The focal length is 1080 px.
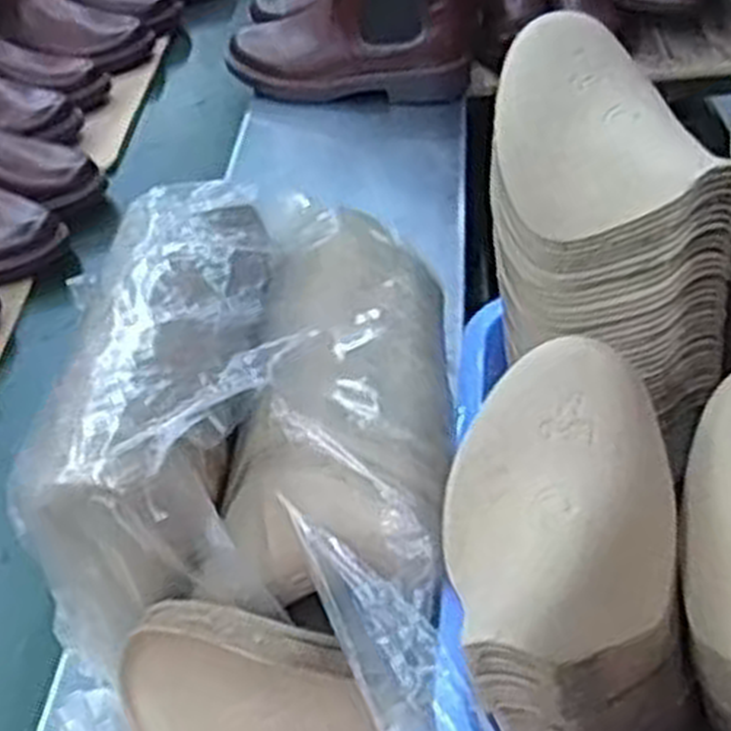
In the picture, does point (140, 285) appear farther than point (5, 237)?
No

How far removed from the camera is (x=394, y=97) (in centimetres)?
109.4

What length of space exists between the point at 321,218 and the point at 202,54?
24.60 inches

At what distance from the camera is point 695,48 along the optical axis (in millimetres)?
1231

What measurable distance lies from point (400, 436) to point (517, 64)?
212mm

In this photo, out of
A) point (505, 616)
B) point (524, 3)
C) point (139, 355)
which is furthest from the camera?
point (524, 3)

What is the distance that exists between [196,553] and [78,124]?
0.695 m

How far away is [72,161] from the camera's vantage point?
1.054 metres

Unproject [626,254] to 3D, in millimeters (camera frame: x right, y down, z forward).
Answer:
(127, -54, 515)

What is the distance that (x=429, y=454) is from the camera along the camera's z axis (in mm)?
604

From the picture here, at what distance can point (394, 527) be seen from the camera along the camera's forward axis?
0.568 m

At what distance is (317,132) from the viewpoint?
1099 millimetres

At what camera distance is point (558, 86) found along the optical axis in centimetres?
55.6

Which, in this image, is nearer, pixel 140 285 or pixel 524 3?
pixel 140 285

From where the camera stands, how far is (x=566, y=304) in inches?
22.60

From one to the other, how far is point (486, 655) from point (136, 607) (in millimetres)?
259

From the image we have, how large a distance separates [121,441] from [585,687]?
0.261 m

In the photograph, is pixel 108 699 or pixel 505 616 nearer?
pixel 505 616

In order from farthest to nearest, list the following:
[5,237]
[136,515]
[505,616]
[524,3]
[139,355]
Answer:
[524,3], [5,237], [139,355], [136,515], [505,616]

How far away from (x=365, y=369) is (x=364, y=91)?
53.4cm

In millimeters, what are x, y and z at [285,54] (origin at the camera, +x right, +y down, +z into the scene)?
(-81, -314, 1085)

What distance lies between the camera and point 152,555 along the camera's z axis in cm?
57.3

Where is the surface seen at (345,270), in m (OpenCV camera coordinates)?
(-0.013, -0.063, 0.714)
